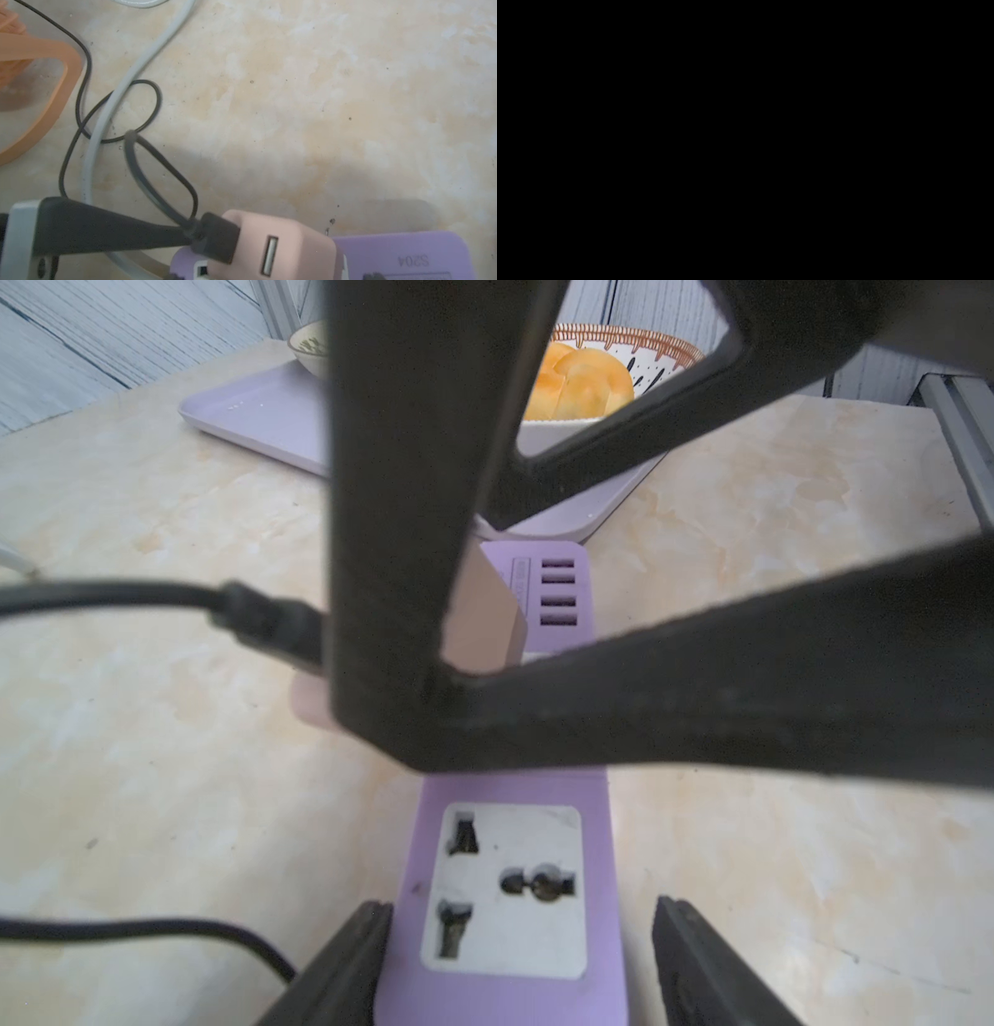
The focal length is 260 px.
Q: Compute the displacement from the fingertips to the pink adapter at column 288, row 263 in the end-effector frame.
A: Right: 0.2 inches, up: 0.2 inches, back: 0.0 inches.
